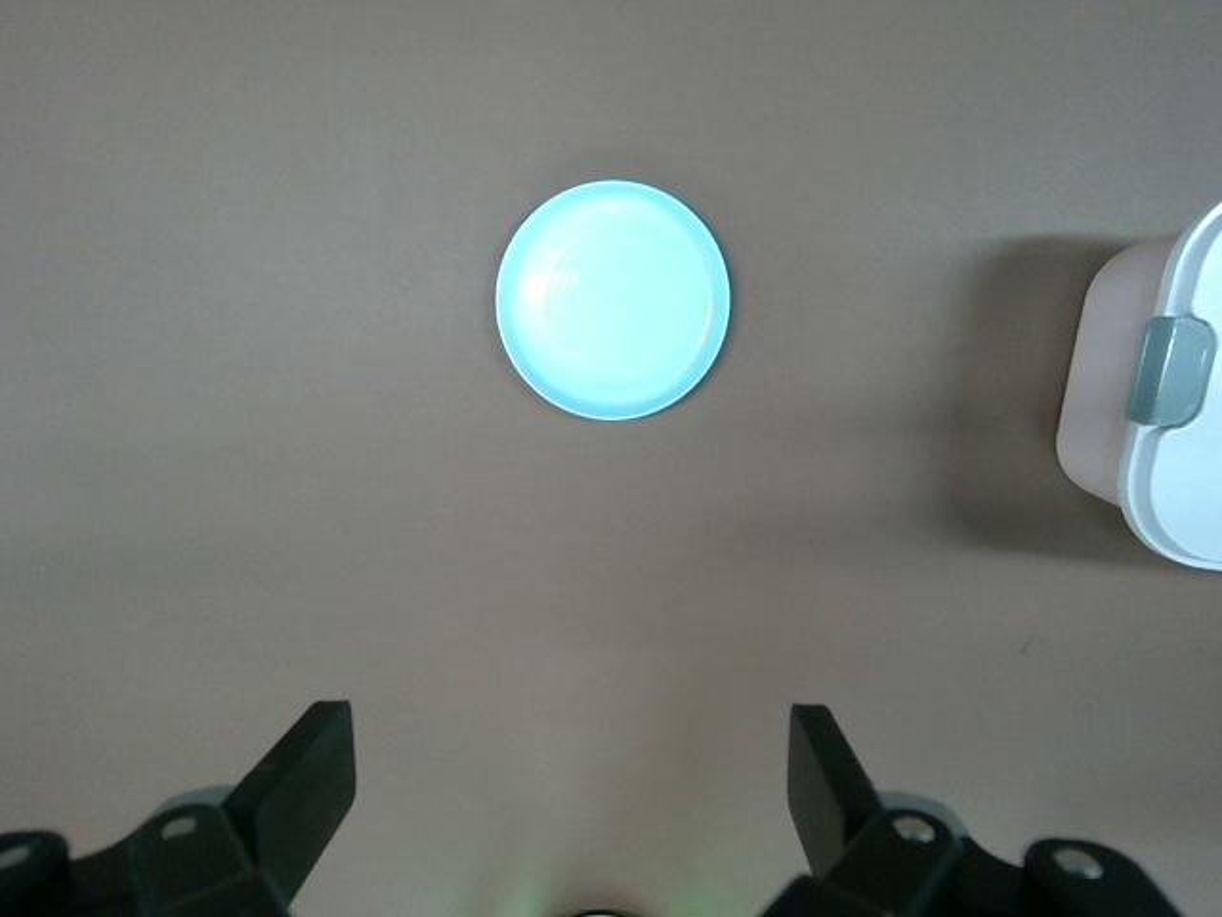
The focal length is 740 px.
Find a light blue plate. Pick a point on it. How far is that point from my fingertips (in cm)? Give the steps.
Where the fingertips would meet: at (570, 746), depth ≈ 16.4 cm
Light blue plate: at (613, 281), depth ≈ 59.2 cm
Ahead = object depth - fingertip depth = 59.2 - 16.4 = 42.8 cm
Right of the fingertips ≈ 0.8 cm
Down from the fingertips ≈ -21.0 cm
Distance = sqrt(ahead^2 + right^2 + down^2) = sqrt(42.8^2 + 0.8^2 + (-21.0)^2) = 47.7 cm
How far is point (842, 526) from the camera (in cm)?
62.6
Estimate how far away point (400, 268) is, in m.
0.60
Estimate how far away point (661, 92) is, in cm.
57.0
